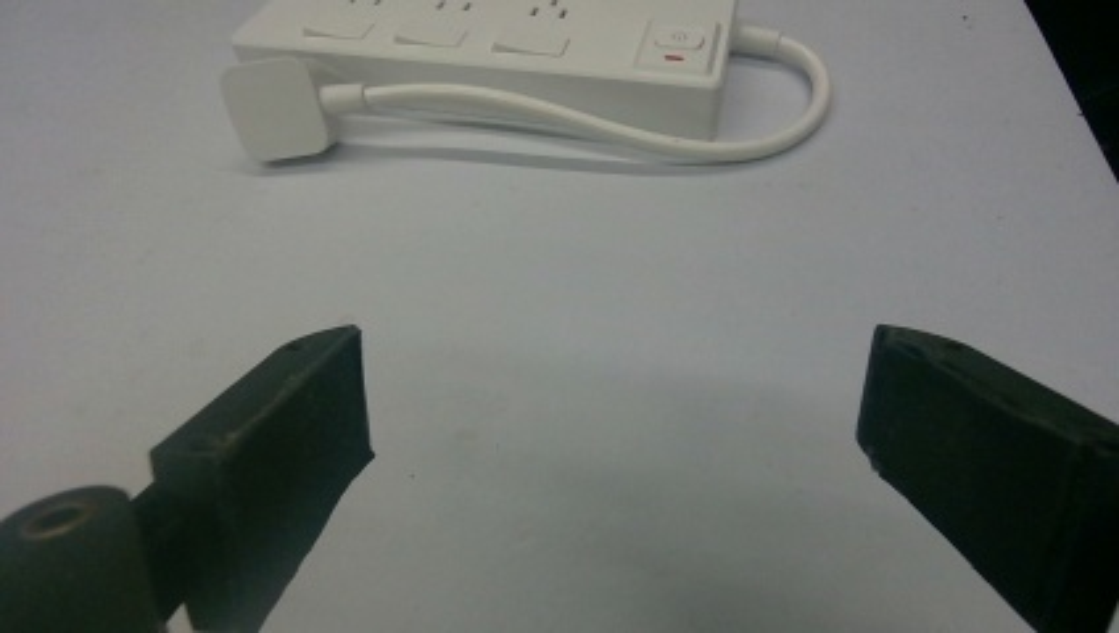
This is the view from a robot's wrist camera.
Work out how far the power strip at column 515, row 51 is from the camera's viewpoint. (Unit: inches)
9.0

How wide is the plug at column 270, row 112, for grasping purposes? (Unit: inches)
1.4

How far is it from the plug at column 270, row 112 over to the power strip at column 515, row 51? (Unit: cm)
9.8

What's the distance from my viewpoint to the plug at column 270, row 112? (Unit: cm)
21.9

